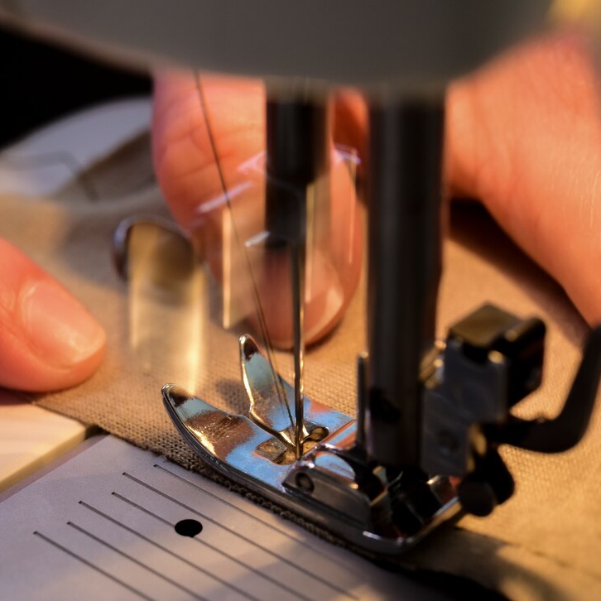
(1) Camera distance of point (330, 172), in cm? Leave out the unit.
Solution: 17.3
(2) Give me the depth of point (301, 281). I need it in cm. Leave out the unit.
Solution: 18.0
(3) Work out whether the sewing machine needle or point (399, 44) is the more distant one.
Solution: sewing machine needle
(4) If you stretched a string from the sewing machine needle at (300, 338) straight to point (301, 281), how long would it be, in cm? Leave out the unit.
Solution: 0.8
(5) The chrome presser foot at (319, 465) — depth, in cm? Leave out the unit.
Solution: 18.1
